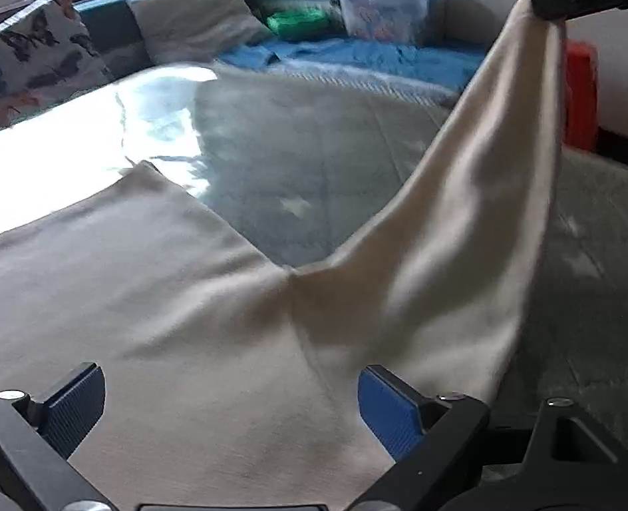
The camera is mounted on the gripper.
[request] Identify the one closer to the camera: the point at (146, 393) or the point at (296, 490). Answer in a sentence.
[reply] It looks like the point at (296, 490) is nearer.
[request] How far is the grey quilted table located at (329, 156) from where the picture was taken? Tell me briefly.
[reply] Roughly 366 mm.
